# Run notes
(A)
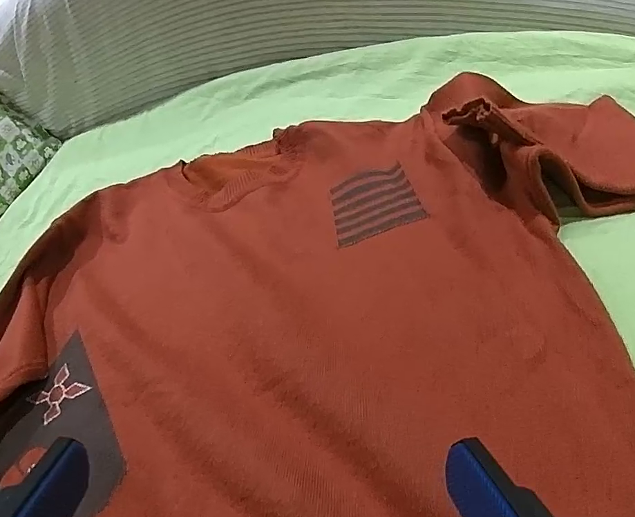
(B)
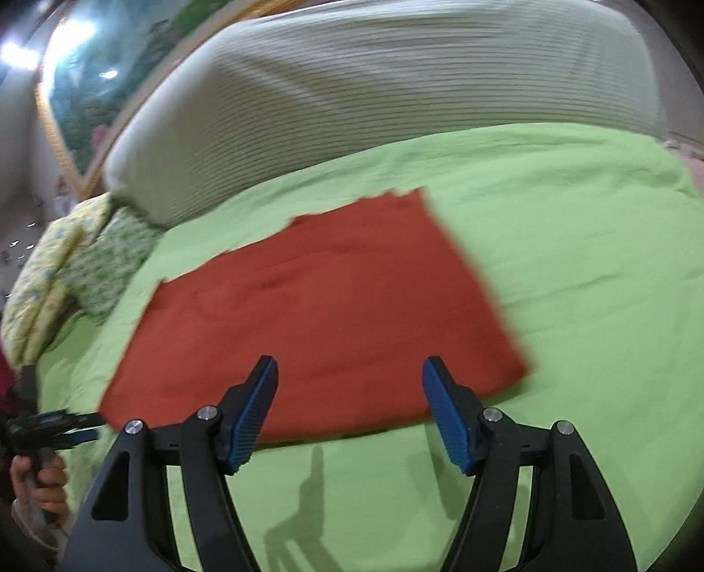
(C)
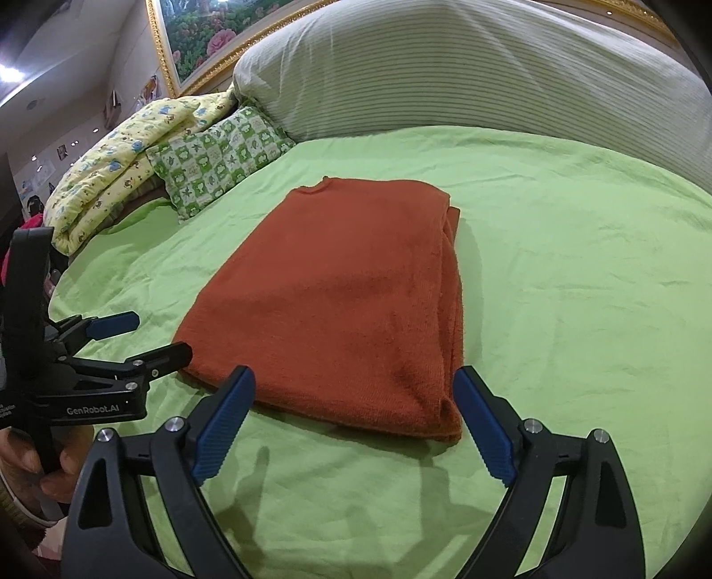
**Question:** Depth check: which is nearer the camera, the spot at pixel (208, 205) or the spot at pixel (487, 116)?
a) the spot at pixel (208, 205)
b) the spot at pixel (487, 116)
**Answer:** b

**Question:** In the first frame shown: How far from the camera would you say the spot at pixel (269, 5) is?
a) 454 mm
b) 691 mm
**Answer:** a

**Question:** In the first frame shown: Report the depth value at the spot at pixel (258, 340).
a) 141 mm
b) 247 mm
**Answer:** b

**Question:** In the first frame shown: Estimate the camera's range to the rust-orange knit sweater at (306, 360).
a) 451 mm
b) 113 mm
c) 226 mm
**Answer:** c

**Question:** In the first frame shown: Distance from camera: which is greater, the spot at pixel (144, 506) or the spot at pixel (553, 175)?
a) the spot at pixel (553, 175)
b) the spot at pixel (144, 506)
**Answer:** a

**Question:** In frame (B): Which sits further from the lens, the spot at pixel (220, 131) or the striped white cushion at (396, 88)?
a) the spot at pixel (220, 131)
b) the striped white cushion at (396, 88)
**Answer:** a

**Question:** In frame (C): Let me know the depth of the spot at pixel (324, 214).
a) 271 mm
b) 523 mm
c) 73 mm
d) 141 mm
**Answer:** a

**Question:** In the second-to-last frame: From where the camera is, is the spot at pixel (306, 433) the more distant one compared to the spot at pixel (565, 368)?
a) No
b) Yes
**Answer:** b

